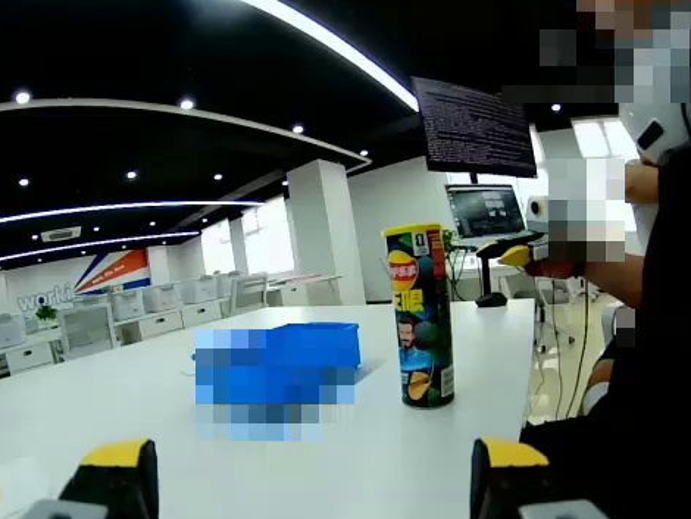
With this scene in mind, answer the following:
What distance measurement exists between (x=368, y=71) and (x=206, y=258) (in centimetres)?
516.5

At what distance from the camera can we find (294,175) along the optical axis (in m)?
5.012

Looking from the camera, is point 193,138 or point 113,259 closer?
point 193,138

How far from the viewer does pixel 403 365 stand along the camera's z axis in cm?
33.5

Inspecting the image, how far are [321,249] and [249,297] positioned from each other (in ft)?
6.439

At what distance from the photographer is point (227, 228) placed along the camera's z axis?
19.833ft

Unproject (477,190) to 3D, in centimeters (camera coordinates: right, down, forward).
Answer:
(53.6, -29.0, 116.2)

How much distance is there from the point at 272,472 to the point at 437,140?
1.060 metres

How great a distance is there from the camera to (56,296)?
178.29 inches

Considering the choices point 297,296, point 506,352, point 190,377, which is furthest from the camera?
point 297,296

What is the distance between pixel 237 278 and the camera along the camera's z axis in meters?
2.837

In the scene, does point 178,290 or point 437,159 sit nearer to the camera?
point 437,159

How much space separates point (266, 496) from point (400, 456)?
0.124 meters

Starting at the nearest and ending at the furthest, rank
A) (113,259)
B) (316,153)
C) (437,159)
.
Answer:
(437,159) < (316,153) < (113,259)

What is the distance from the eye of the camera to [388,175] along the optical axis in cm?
523.4

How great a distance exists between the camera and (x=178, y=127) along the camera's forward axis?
315.5cm

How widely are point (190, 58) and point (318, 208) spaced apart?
2991 millimetres

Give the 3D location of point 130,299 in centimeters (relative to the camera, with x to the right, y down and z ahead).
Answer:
(-168.4, 27.0, 199.2)

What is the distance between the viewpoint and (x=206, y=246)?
6.133 metres

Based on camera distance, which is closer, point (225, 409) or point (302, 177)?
point (225, 409)

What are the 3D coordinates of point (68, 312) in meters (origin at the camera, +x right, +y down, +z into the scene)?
(-1.976, 0.314, 1.532)

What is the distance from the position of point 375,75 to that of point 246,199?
13.468ft

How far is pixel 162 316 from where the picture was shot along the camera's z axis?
2185 mm
